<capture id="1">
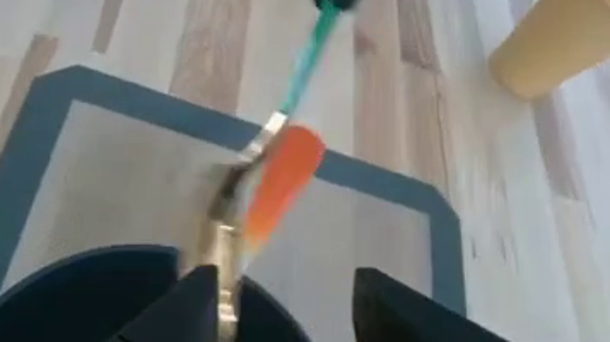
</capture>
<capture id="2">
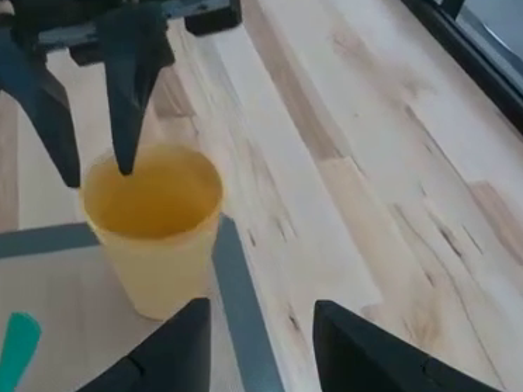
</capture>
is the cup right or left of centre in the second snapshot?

Left

